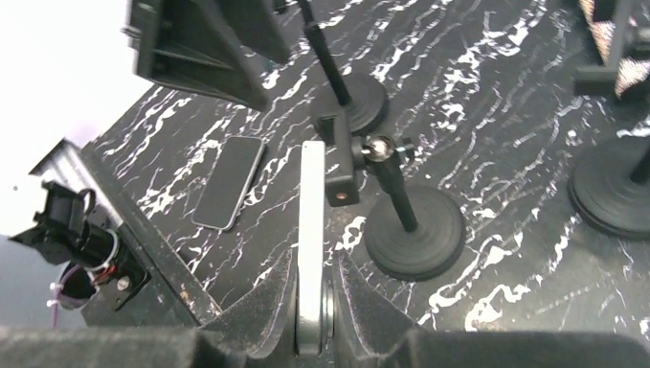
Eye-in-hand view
please estimate depth for pixel column 430, row 11
a. 214.4 cm
b. 34.5 cm
c. 63.5 cm
d. 116.6 cm
c.

How far into the scene is pixel column 117, row 37, counting from the camera?
a. 22.0 cm
b. 51.1 cm
c. 33.6 cm
d. 77.9 cm
d.

Check which of pixel column 258, row 292 and pixel column 343, row 85 is farther from the camera.
a. pixel column 343, row 85
b. pixel column 258, row 292
a.

